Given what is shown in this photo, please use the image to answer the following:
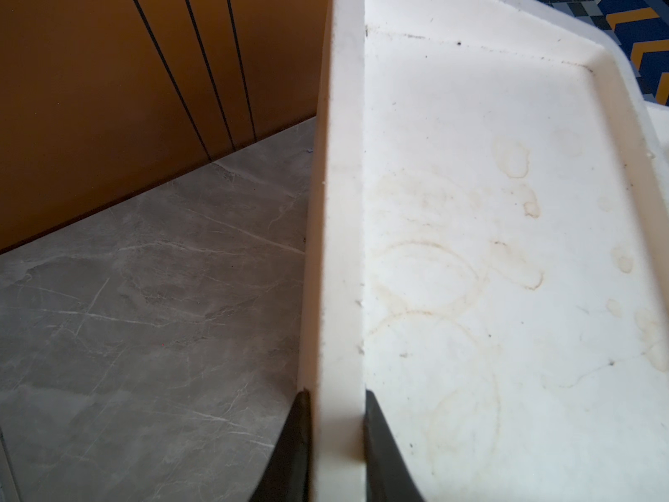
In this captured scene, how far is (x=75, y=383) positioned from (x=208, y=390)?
0.139 m

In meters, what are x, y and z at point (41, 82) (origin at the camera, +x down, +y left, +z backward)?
(-0.132, 0.245, -0.239)

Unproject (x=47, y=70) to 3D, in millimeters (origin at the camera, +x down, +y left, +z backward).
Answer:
(-139, 236, -234)

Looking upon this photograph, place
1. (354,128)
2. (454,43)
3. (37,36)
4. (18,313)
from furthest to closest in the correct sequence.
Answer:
(18,313) > (37,36) > (454,43) > (354,128)

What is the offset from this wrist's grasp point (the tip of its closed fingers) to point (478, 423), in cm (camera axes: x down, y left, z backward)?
(1.5, -5.5, -1.4)

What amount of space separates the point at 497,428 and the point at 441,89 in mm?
153

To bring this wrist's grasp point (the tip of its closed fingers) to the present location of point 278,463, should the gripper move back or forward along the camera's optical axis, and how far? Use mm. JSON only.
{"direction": "back", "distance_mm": 37}

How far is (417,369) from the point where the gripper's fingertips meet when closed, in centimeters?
3.5

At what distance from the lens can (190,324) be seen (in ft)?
1.109

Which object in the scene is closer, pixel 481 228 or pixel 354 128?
pixel 354 128

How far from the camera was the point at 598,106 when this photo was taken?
0.170 metres

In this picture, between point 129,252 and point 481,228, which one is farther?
point 129,252

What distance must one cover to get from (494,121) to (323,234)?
127 mm

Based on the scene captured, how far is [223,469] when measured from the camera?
0.305 m

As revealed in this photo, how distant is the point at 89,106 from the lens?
273mm

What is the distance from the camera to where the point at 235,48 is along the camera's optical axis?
306 mm

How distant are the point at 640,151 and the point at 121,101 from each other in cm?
41.9

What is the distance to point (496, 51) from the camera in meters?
0.165

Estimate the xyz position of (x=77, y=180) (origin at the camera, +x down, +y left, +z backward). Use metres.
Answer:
(-0.076, 0.294, -0.328)

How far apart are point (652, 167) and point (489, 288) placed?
122mm

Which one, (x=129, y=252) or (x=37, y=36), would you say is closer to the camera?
(x=37, y=36)

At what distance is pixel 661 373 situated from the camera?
129 millimetres

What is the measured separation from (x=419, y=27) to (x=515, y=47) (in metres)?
0.064

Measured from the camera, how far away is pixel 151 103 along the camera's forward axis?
0.303 m

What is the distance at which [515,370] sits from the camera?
0.385 feet

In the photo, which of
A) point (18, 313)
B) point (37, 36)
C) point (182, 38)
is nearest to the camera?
point (37, 36)

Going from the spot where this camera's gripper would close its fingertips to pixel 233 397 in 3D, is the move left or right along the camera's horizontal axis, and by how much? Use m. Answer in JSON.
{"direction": "left", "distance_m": 0.116}
